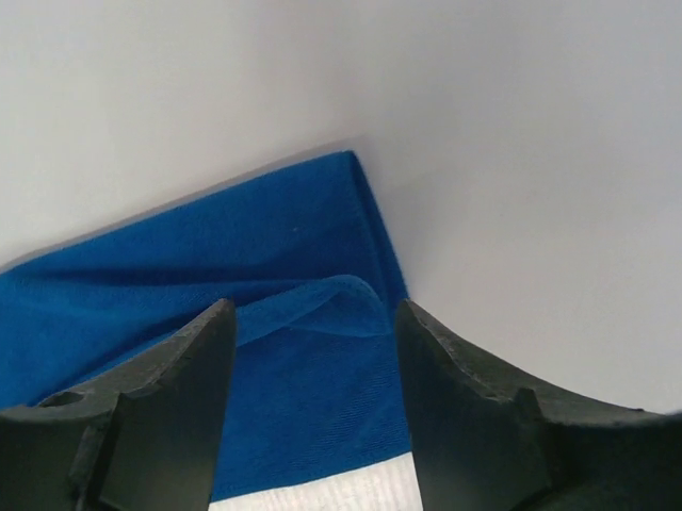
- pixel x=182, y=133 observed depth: 24.7 cm
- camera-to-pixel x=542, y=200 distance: 21.0 cm
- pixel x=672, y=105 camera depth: 19.9 cm
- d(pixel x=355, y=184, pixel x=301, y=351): 8.8 cm
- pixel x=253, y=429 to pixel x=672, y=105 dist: 24.5 cm
